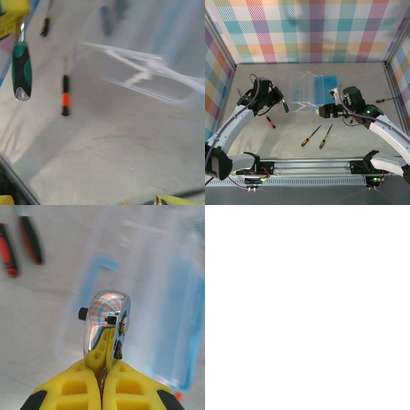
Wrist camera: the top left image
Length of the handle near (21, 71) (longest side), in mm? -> I'd put the handle near (21, 71) at 66 millimeters.
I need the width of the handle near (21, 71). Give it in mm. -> Something like 22 millimeters.
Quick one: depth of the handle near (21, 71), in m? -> It's roughly 0.237 meters from the lens.
